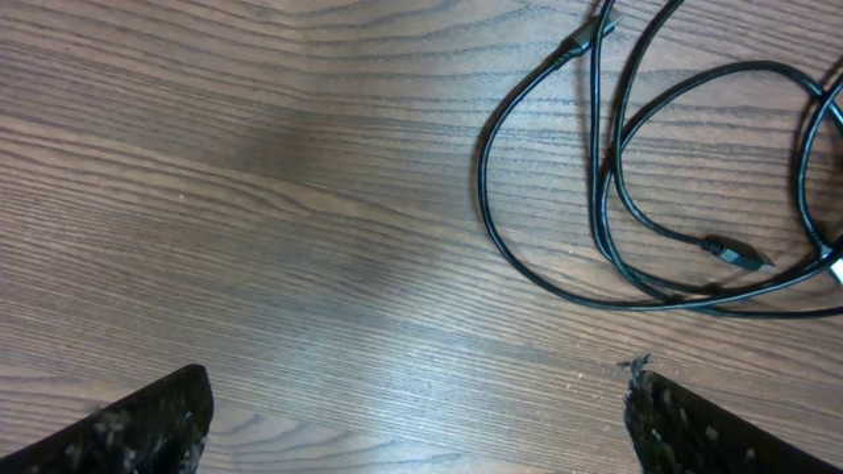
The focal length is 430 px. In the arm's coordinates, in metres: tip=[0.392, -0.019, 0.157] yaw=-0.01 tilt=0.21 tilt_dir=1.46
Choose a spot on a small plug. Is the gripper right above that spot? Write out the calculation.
Small plug: at (735, 252)
Spot straight below the gripper: (416, 226)
Offset right in the image ~ 0.196 m
Offset up in the image ~ -0.013 m
Image right, in the arm's axes = (cos(yaw), sin(yaw)) = (cos(-0.01), sin(-0.01)) = (1.000, -0.010)
Image up, in the arm's axes = (-sin(yaw), cos(yaw)) = (0.010, 1.000)
Move = offset right * image right + offset up * image up = 0.196 * (1.000, -0.010) + (-0.013) * (0.010, 1.000) = (0.196, -0.015) m
Goal = tip + move = (0.392, -0.019) + (0.196, -0.015) = (0.588, -0.034) m
Length of the move = sqrt(0.196**2 + (-0.015)**2) = 0.197 m
Lined up (within 0.02 m)? 0.197 >= 0.02, so no
